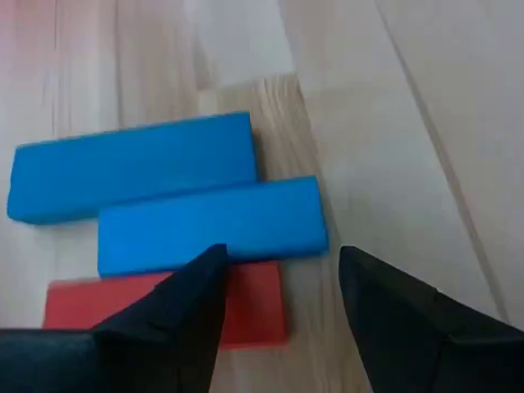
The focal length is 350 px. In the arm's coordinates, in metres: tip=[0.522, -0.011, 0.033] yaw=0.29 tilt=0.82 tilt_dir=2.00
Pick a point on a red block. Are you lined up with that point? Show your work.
Red block: at (261, 305)
Where the gripper would land if lowered vertically: (286, 264)
Gap right in the picture ≈ -0.008 m
Gap up in the picture ≈ -0.012 m
Picture right, in the arm's axes = (cos(yaw), sin(yaw)) = (cos(0.29), sin(0.29)) = (0.958, 0.286)
Picture up, in the arm's axes = (-sin(yaw), cos(yaw)) = (-0.286, 0.958)
Move = gap right · picture right + gap up · picture up = -0.008 · (0.958, 0.286) + (-0.012) · (-0.286, 0.958) = (-0.004, -0.014) m
New position = tip + move = (0.522, -0.011) + (-0.004, -0.014) = (0.518, -0.025) m
Length of the move = √((-0.004)² + (-0.014)²) = 0.015 m
Lined up (within 0.02 m)? 0.015 < 0.02, so yes
